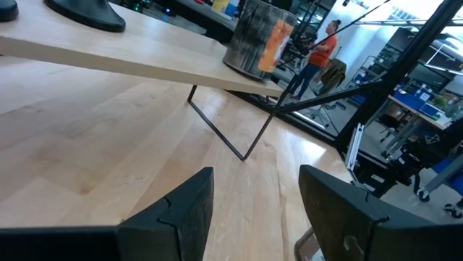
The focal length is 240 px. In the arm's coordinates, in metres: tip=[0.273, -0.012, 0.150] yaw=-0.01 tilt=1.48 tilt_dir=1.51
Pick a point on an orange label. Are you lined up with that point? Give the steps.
Orange label: pixel (278, 38)
Spot straight below the gripper: below the picture
Offset right in the picture ≈ 0.019 m
Offset up in the picture ≈ 0.206 m
Picture right, in the arm's axes = (cos(yaw), sin(yaw)) = (cos(-0.01), sin(-0.01)) = (1.000, -0.010)
Picture up, in the arm's axes = (-sin(yaw), cos(yaw)) = (0.010, 1.000)
Move = offset right * picture right + offset up * picture up = 0.019 * (1.000, -0.010) + 0.206 * (0.010, 1.000) = (0.021, 0.206) m
Goal = tip + move = (0.273, -0.012) + (0.021, 0.206) = (0.294, 0.194) m
Distance to move = sqrt(0.021^2 + 0.206^2) = 0.207 m
Lined up (within 0.02 m)? 0.207 >= 0.02, so no
